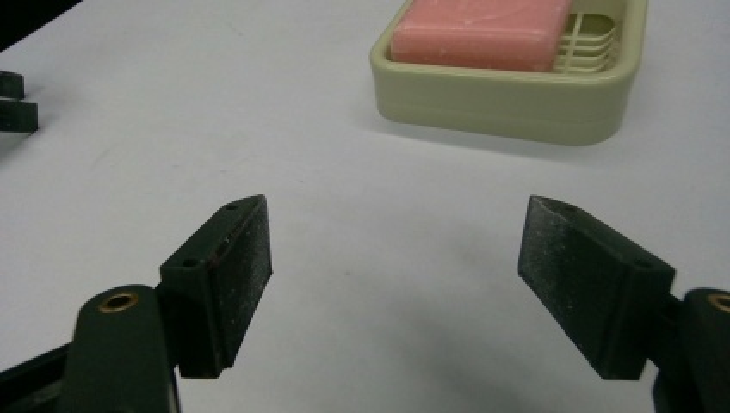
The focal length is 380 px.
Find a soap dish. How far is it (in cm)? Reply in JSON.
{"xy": [558, 107], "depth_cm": 16.0}
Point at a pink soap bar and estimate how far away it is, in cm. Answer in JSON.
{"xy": [467, 33], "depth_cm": 16.9}
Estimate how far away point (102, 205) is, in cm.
22.5
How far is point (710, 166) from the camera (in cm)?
15.0
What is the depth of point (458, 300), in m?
0.14
